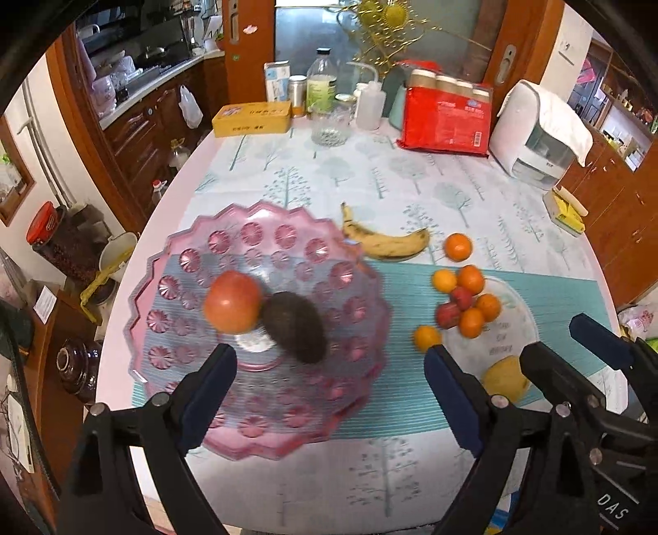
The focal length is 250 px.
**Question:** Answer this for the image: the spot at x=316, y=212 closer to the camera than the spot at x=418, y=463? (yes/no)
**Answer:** No

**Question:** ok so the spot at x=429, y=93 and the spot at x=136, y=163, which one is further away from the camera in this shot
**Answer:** The spot at x=136, y=163

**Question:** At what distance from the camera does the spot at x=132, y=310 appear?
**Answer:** 8.5 inches

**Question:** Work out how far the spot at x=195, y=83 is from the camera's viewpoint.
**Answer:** 50.8 inches

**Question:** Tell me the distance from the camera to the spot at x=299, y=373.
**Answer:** 10.0 inches

